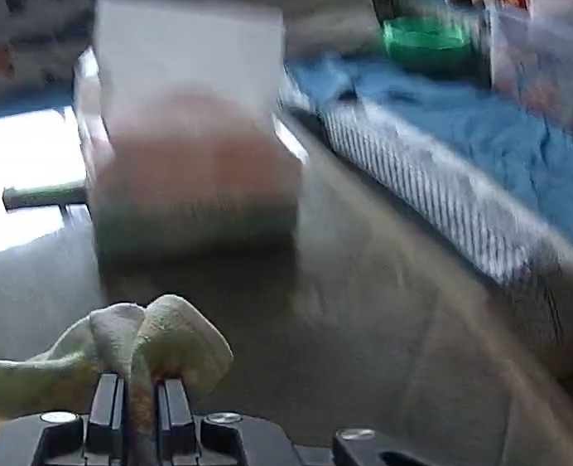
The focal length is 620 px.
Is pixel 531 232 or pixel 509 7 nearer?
pixel 531 232

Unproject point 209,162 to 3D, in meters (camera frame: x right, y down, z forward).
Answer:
(-0.041, -0.038, 0.330)

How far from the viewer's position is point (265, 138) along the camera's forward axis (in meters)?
0.35

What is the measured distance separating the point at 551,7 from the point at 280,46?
50.65 inches

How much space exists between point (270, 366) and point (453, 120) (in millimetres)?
1234

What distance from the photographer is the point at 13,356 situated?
0.867ft

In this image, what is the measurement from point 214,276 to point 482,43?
61.88 inches

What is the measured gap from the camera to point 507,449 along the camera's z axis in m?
0.24

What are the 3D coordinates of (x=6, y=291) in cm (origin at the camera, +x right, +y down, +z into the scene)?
(-15.0, 3.2, 30.6)

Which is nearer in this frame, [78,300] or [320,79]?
[78,300]

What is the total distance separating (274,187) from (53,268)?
13.2 centimetres

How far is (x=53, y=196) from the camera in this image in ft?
1.29

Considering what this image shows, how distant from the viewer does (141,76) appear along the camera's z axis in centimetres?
34.2

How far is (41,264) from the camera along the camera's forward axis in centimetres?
33.1

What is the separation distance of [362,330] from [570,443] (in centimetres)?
11.7

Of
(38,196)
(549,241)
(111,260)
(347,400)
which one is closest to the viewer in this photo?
(347,400)

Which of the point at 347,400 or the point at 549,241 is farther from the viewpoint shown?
the point at 549,241

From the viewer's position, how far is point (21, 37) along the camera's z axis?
161.9 cm

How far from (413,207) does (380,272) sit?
88.8cm

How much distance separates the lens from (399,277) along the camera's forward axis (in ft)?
1.12

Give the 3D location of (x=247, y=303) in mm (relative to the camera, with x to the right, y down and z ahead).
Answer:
(-20, 36, 314)

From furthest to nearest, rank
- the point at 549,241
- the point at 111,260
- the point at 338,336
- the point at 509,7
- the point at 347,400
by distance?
the point at 509,7 > the point at 549,241 > the point at 111,260 > the point at 338,336 > the point at 347,400

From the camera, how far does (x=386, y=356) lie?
0.937 feet
